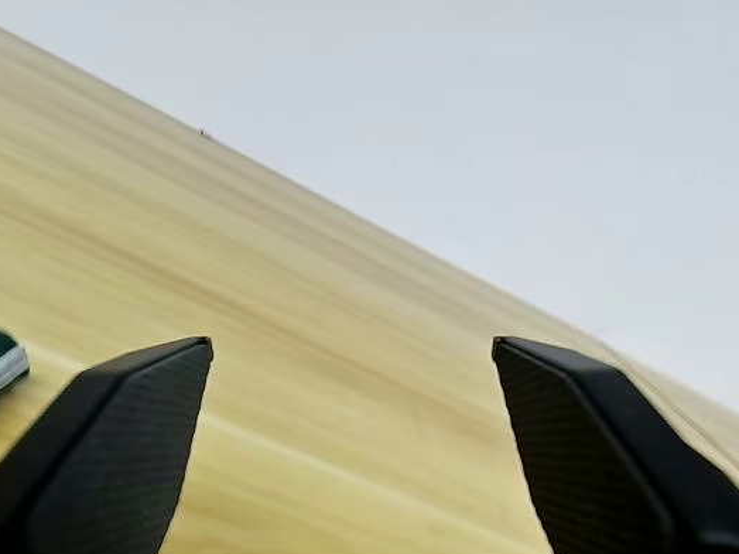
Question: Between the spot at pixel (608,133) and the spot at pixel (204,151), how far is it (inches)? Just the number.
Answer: 20.2

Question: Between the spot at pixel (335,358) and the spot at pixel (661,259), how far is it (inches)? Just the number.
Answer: 22.0

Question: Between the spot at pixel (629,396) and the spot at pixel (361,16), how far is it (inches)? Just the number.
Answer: 21.9

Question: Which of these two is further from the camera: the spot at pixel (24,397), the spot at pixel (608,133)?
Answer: spot at pixel (608,133)

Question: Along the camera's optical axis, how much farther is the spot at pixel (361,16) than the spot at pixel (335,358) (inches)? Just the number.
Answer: 9.2

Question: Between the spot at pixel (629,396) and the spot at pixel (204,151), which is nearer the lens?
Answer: spot at pixel (629,396)

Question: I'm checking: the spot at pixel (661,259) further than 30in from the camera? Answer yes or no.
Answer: No

